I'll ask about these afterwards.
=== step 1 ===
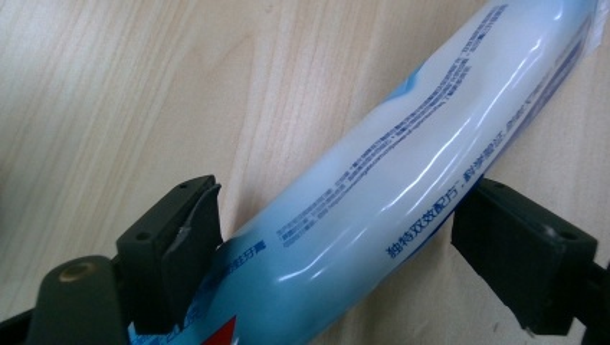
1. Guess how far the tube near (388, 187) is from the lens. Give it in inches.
3.1 inches.
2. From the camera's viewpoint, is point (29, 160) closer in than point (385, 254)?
Nope.
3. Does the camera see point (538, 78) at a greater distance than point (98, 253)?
Nope.
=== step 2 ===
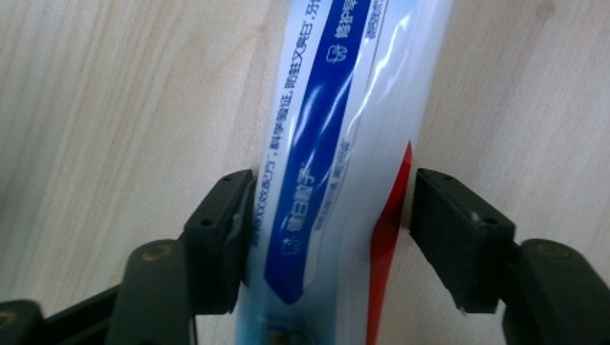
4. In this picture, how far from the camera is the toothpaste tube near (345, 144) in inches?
2.9 inches.
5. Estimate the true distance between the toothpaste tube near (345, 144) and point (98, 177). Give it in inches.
3.7 inches.
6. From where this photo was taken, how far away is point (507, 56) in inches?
4.2 inches.
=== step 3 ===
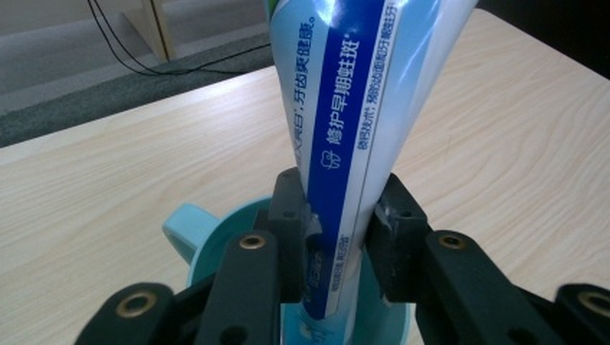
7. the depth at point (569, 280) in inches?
9.6 inches.
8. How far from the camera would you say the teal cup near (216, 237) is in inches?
4.5 inches.
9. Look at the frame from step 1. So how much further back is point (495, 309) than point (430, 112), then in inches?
0.9 inches.
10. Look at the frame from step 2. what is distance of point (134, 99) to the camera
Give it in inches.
4.4 inches.
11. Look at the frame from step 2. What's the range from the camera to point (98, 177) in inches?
4.4 inches.
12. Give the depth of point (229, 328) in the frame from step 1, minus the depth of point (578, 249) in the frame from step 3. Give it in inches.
-7.6 inches.
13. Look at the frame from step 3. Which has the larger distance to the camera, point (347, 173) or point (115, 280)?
Point (115, 280).
